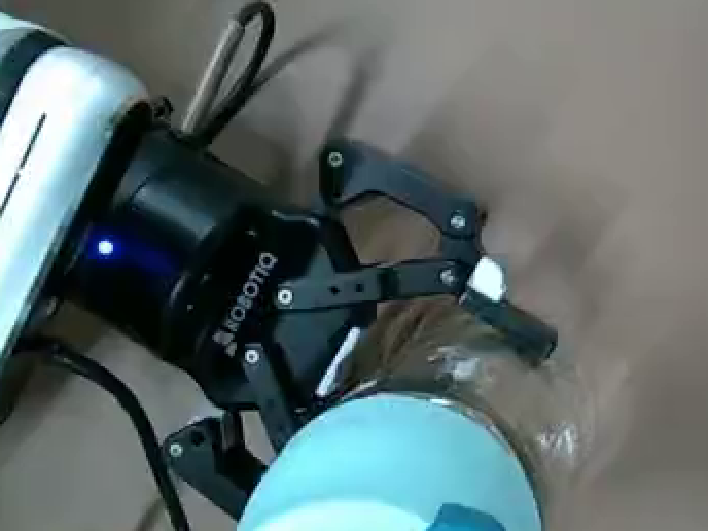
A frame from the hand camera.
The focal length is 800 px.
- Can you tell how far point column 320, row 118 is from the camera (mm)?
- 364 mm
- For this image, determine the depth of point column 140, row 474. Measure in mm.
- 388 mm
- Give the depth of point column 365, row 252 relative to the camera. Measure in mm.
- 355 mm
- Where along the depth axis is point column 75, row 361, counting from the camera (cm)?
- 29.3 cm
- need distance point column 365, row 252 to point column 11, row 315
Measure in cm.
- 15.6 cm
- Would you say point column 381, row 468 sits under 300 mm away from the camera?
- Yes
